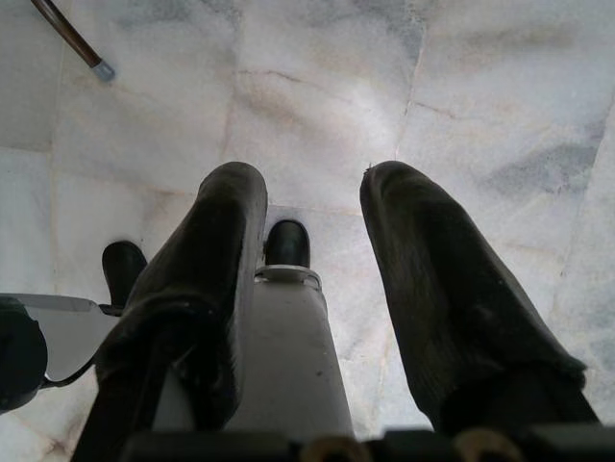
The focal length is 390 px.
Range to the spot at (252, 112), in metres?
Roughly 0.622 metres from the viewpoint.
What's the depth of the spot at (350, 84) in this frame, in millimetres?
618 millimetres, roughly.
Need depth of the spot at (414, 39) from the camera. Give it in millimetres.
Maybe 613 millimetres.
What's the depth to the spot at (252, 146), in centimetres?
I'd say 62.7 centimetres.
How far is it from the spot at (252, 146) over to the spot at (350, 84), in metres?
0.186 metres
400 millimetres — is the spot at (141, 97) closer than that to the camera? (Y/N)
N
